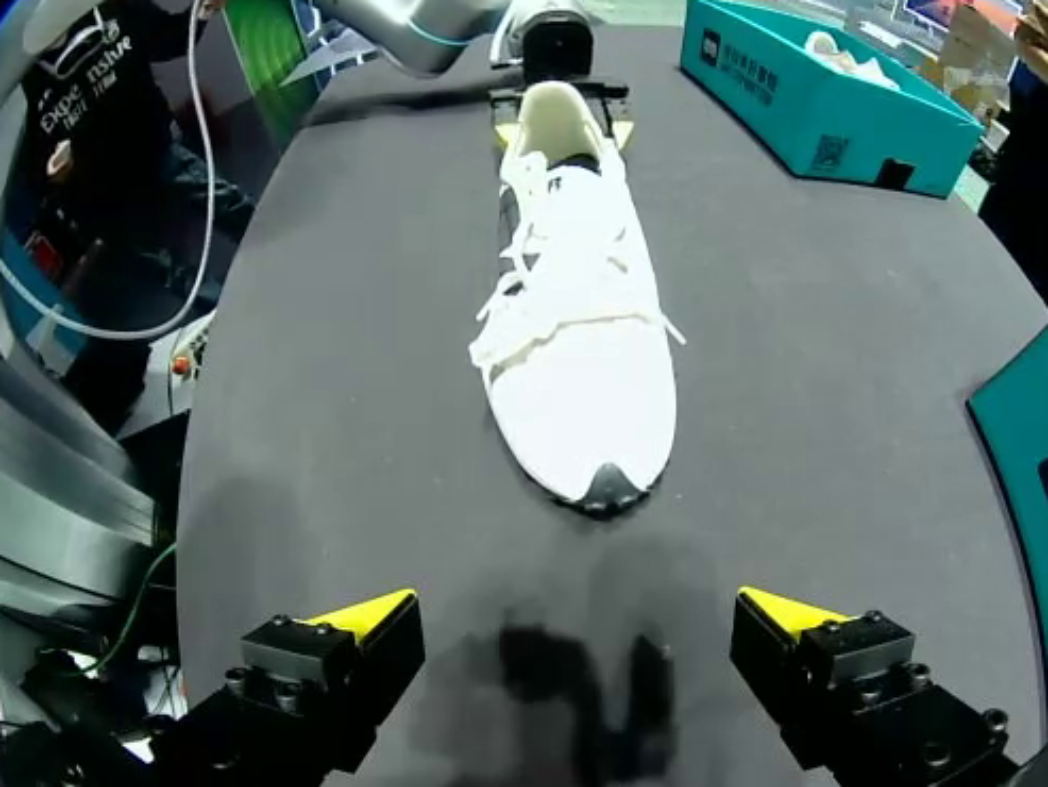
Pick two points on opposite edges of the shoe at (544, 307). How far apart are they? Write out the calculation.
Actual size ≈ 9.8 cm
Edge pixels: (481, 329), (654, 271)
Size in pixels = sqrt((654 - 481)^2 + (329 - 271)^2) = 182 px
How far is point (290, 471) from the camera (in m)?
0.254
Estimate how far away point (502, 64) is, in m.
0.364
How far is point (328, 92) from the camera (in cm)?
58.2
